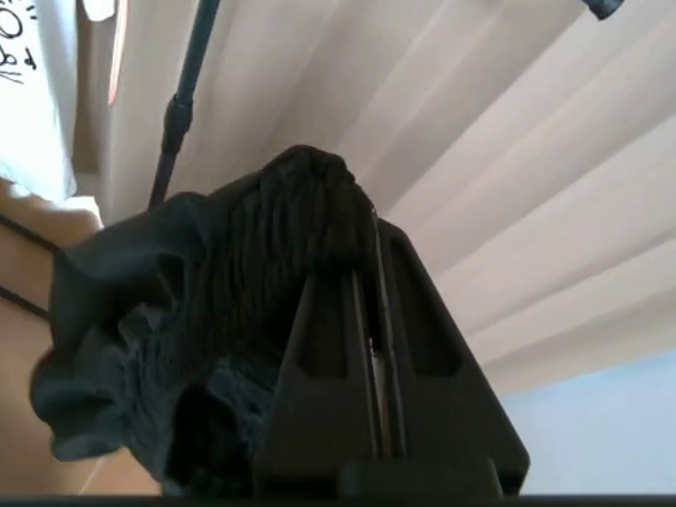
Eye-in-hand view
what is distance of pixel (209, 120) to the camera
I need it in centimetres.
It's 86.0 cm away.
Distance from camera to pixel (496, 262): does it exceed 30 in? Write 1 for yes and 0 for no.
1
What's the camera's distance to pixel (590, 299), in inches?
That's 36.7 in.
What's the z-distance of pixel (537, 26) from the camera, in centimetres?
Somewhere near 57.6 cm.
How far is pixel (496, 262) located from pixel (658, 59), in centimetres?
I'd say 44.9 cm.
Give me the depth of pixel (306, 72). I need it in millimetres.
Looks like 785 mm.
